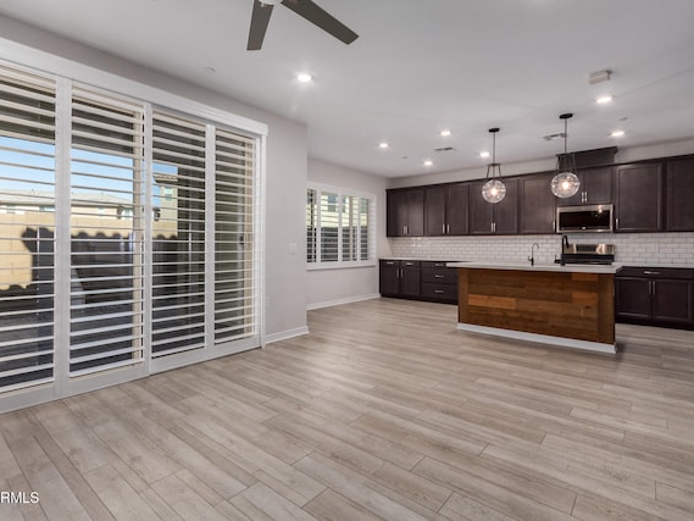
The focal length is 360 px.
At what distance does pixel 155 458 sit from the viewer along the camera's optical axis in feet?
6.57

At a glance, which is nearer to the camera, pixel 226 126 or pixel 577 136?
pixel 226 126

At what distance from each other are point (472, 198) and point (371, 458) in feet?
20.5

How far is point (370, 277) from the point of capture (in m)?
8.16

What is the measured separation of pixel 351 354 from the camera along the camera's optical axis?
3929 millimetres

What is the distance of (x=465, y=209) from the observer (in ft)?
24.3

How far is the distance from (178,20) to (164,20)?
0.11 m

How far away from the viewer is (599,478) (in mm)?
1854

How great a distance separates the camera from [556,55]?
121 inches

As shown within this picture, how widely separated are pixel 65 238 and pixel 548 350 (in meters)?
4.75

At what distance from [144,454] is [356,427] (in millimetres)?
1241

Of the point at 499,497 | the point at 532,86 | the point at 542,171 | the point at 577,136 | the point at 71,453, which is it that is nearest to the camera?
the point at 499,497

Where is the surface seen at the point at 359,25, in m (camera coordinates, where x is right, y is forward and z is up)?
(0.09, 2.67, 1.72)

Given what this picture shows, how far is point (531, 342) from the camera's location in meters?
4.47

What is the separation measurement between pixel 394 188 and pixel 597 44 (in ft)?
18.7

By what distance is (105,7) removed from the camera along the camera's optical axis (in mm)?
2464

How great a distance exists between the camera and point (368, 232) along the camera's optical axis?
824 centimetres

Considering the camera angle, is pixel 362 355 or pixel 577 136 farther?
pixel 577 136

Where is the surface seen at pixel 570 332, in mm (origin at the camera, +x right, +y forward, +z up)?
(2575, 4243, -831)

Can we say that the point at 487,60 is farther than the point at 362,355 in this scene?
No

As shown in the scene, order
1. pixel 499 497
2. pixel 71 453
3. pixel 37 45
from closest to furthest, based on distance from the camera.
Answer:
pixel 499 497 → pixel 71 453 → pixel 37 45

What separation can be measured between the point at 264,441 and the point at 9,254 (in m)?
2.17

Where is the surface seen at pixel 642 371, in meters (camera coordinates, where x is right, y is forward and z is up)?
(2.76, 3.44, -1.04)
